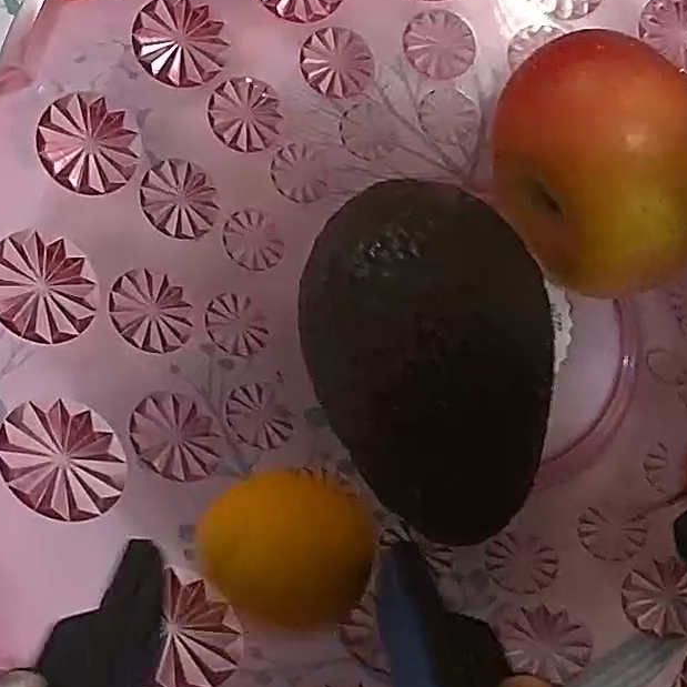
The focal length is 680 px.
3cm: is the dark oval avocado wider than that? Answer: yes
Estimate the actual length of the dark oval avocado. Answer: 8cm
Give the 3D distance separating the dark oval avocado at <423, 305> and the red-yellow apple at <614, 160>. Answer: 6cm
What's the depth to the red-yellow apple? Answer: 13cm
